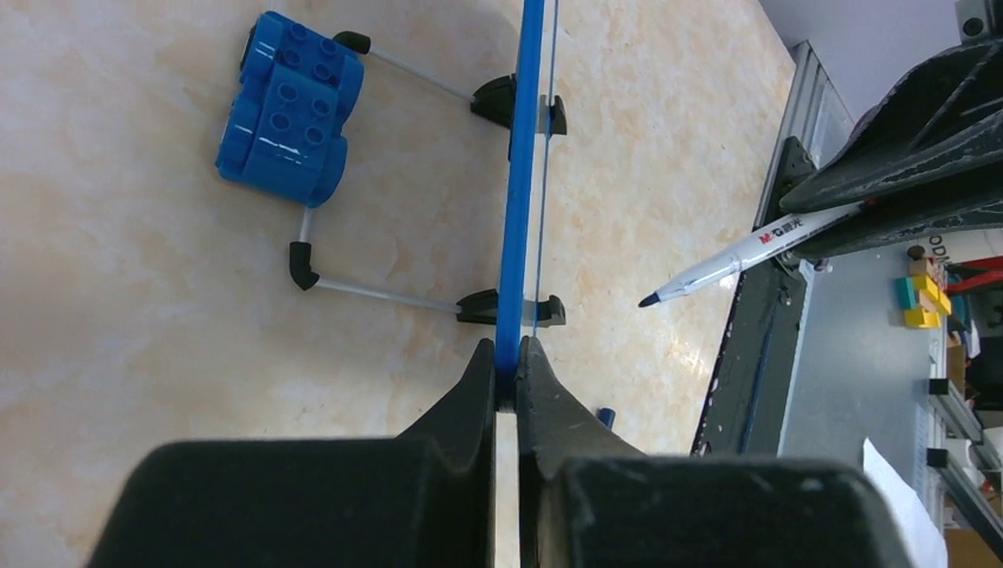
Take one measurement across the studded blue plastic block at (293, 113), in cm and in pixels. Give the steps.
Real span ≈ 8.2 cm
Edge pixels: (272, 192), (315, 34)
Span in the image = √((315 - 272)² + (192 - 34)²) = 164 px
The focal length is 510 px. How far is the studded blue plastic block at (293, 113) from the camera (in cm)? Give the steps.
Depth = focal length × real span / span in the image = 510 × 8.2 / 164 = 25.5 cm
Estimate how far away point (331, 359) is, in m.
0.274
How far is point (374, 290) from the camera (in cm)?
29.4
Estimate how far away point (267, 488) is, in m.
0.033
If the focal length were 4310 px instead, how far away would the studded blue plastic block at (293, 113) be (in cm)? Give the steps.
Depth = focal length × real span / span in the image = 4310 × 8.2 / 164 = 215.5 cm
